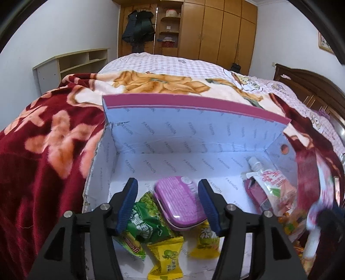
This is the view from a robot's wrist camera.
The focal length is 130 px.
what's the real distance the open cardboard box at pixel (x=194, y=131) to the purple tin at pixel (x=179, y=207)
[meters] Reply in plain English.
The actual distance between the open cardboard box at pixel (x=194, y=131) and the purple tin at pixel (x=179, y=207) is close to 0.097 meters.
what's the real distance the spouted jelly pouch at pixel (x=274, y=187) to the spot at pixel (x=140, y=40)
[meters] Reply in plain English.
The actual distance between the spouted jelly pouch at pixel (x=274, y=187) and the spot at pixel (x=140, y=40) is close to 3.232 meters.
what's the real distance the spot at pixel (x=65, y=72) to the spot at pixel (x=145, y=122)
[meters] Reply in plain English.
The actual distance between the spot at pixel (x=65, y=72) and the spot at pixel (x=145, y=122) is close to 1.377 meters.
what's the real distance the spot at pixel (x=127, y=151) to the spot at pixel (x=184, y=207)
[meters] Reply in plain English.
The actual distance between the spot at pixel (x=127, y=151) and the spot at pixel (x=184, y=207) is close to 0.112 meters.
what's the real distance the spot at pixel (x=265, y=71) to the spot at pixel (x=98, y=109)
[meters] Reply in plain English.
The actual distance between the spot at pixel (x=265, y=71) and the spot at pixel (x=98, y=109) is close to 2.705 meters.
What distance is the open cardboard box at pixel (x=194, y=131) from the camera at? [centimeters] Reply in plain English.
Looking through the camera, the open cardboard box at pixel (x=194, y=131) is about 16.4 centimeters away.
